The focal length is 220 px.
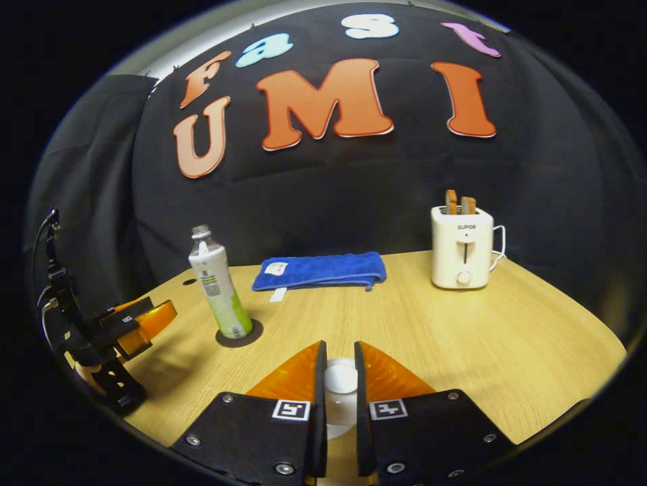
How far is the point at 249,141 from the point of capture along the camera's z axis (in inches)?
22.63

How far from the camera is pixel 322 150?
558mm

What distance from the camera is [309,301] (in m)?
0.45

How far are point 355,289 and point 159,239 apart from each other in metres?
0.89

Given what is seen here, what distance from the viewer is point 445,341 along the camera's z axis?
24.0 cm

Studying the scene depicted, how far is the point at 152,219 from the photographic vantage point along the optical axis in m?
0.74

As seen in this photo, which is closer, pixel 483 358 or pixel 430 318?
pixel 483 358

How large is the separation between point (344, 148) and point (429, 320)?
0.52m

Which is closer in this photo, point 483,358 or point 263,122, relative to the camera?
point 483,358

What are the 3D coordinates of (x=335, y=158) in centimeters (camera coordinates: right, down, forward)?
(3.0, -26.6, 56.2)

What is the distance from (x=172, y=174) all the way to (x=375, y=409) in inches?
36.92

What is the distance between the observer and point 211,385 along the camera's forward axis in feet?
0.68

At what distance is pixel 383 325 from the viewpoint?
319mm

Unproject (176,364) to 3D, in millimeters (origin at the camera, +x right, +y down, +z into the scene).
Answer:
(-253, 227, 242)

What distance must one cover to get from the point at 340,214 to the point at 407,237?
0.714ft

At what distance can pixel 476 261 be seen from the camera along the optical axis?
0.33 meters

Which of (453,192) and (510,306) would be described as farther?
(453,192)

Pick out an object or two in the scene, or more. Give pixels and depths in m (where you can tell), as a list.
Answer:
- bottle (218, 283): 0.283 m
- white toaster (462, 246): 0.342 m
- white teacup lid (341, 377): 0.104 m
- wooden table (511, 338)
